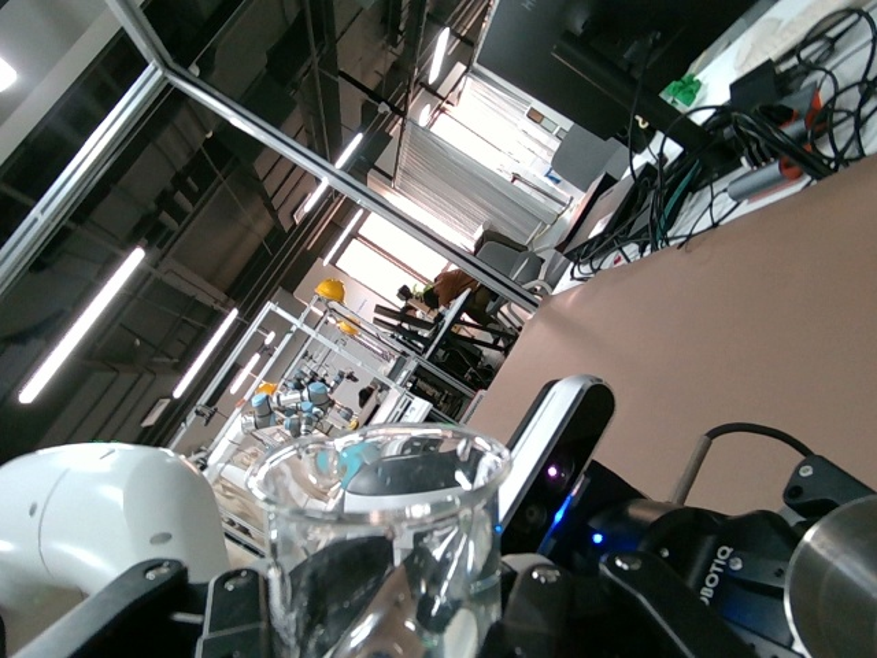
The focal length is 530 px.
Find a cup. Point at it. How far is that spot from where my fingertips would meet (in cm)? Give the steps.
Where the fingertips would meet: at (406, 524), depth ≈ 16.4 cm
Cup: at (381, 533), depth ≈ 9.4 cm
Ahead = object depth − fingertip depth = 9.4 − 16.4 = -7.0 cm
Right of the fingertips ≈ 0.0 cm
Down from the fingertips ≈ -2.4 cm
Total distance = √(ahead² + right² + down²) = √((-7.0)² + 0.0² + (-2.4)²) = 7.4 cm
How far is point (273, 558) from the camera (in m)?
0.101
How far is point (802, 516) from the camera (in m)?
0.192
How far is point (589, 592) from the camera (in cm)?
10.6
